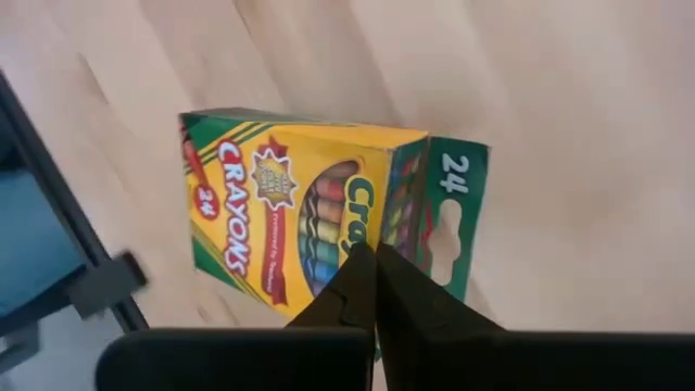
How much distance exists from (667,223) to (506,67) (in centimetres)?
9.5

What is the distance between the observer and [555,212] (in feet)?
0.513

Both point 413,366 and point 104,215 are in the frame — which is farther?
point 104,215

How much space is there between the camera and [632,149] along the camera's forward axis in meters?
0.145

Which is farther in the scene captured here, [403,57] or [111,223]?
[111,223]

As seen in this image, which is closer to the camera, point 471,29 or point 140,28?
point 471,29

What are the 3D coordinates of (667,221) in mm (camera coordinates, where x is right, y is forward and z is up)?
(137, 147, -10)

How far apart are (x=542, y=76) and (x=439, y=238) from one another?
83mm

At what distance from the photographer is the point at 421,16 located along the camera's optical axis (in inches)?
5.97

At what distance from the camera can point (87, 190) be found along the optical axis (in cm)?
21.2

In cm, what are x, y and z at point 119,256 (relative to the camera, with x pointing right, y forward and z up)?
(-13.6, 21.1, -3.6)

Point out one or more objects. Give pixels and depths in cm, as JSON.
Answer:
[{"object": "crayon box", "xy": [315, 217], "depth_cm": 11.5}]

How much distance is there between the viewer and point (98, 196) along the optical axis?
0.691 feet

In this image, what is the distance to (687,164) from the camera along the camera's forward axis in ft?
0.464

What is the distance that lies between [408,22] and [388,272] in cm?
11.9

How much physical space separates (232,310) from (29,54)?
187 mm

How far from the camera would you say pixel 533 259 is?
162 millimetres

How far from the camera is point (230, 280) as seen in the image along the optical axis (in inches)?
5.55
